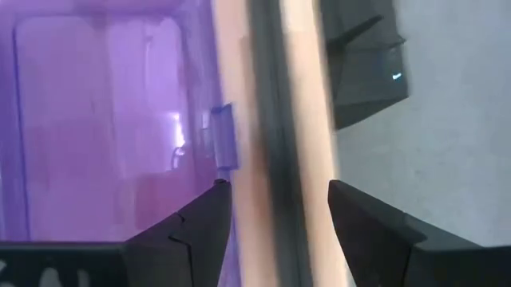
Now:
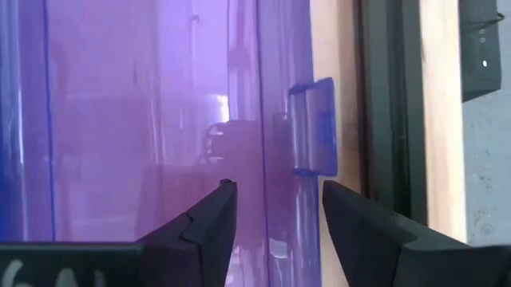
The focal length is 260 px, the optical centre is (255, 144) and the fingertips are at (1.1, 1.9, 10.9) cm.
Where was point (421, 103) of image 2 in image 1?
[292, 117]
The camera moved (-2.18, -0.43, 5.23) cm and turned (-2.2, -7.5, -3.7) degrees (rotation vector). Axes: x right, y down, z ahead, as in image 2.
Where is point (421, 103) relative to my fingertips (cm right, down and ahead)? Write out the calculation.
Same point in image 1: (292, 117)
Lens distortion: small
Without the rotation = (292, 117) rotated by (2.2, 7.5, 3.7) degrees = (330, 110)
Parallax in x = 330 - 421 = -91 px
Pixels from centre = 330 - 255 = 75 px
Depth = (focal length × move right - pixels from centre × move ahead) / parallax = (260 × (-2.18) - 75 × 5.23) / (-91) = (-566.8 - 392.25) / (-91) = -959.05 / (-91) = 10.5 cm
Right of the camera = (x - centre x) × depth / focal length = (421 - 255) × 10.5 / 260 = 6.7 cm
Down from the camera = (y - centre y) × depth / focal length = (103 - 144) × 10.5 / 260 = -1.7 cm
From the fingertips = (right, down, depth) - fingertips = (6.7, -1.7, 10.5) - (1.1, 1.9, 10.9) = (5.6, -3.6, -0.4) cm
Between the fingers? no
